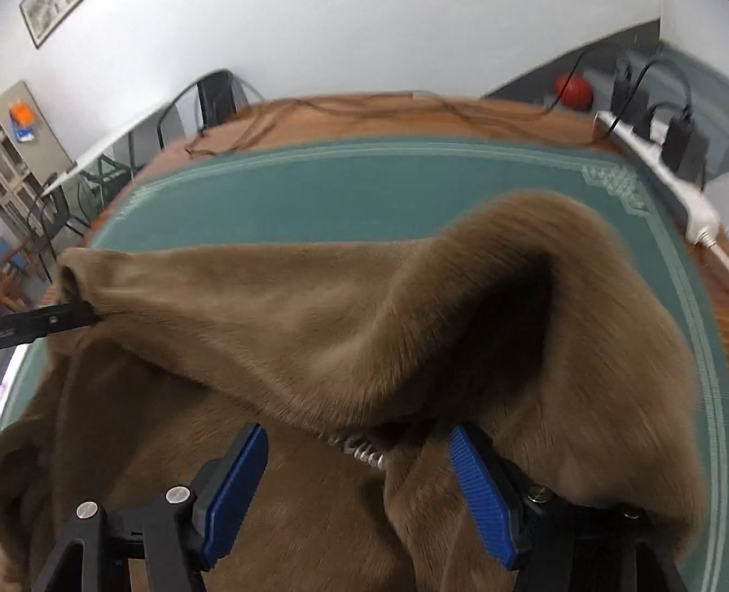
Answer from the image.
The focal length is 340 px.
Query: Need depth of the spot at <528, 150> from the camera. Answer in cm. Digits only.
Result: 33
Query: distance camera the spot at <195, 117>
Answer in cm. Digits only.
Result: 184
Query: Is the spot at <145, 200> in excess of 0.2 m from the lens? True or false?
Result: true
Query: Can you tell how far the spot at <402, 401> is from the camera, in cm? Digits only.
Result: 12
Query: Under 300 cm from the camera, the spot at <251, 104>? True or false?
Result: true
